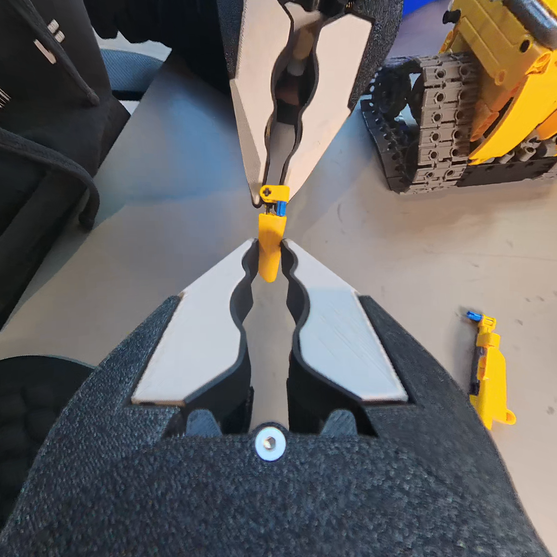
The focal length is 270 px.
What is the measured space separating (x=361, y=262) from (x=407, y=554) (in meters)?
0.18

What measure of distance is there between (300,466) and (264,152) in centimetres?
13.6

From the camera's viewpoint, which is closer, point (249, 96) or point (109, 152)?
point (249, 96)

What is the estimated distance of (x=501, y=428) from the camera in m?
0.17

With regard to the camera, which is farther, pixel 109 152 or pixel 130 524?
pixel 109 152

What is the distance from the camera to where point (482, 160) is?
19.1 centimetres

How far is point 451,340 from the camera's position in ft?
0.62

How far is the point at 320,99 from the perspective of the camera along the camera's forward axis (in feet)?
0.45

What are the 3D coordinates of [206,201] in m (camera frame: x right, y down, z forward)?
(-0.061, -0.065, 0.224)

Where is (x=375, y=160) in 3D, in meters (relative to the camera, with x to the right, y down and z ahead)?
(0.089, -0.109, 0.245)

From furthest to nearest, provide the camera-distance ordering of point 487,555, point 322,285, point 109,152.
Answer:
point 109,152 → point 322,285 → point 487,555

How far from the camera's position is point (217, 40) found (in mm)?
256

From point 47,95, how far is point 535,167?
0.36m

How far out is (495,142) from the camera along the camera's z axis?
0.560 feet

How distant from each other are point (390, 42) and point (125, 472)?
0.637ft

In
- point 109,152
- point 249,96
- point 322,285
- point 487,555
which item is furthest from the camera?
point 109,152

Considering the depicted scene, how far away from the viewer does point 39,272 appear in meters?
0.20

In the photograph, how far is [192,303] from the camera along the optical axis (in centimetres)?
9.1

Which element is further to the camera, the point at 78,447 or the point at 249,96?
the point at 249,96

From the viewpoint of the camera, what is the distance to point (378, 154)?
242mm

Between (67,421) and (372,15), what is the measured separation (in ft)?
0.66

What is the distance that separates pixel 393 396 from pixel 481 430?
0.058 ft

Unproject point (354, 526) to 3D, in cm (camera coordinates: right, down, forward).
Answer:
(1.2, 3.8, 4.4)
